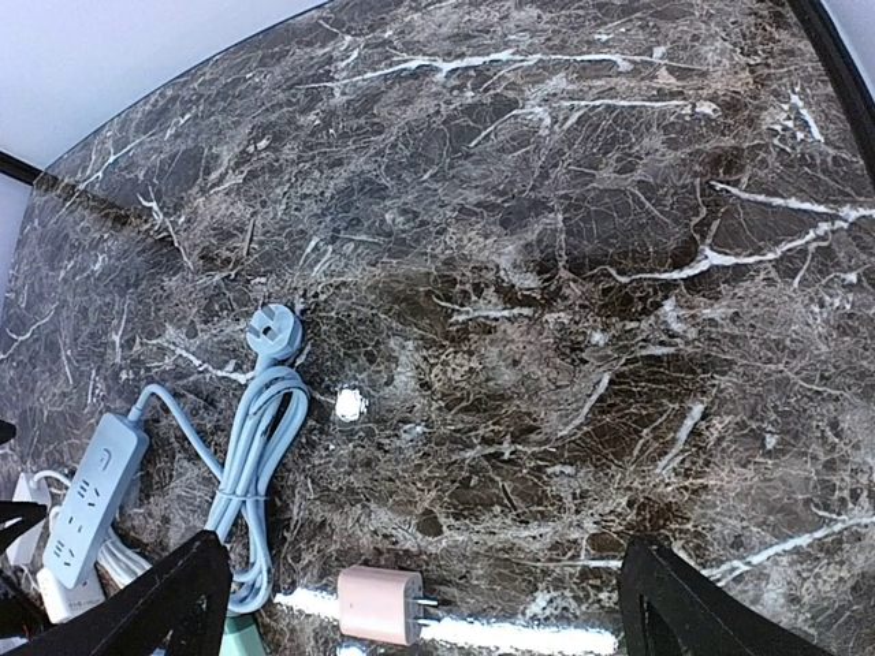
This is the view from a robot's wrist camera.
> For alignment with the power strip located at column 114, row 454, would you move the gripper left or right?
Left
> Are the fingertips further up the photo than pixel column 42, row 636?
Yes
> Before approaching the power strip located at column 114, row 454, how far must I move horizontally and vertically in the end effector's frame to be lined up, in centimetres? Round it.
Left: 26 centimetres / down: 15 centimetres
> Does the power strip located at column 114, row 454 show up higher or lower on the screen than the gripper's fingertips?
Higher
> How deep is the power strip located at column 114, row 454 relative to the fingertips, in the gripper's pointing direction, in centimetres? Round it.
19 centimetres
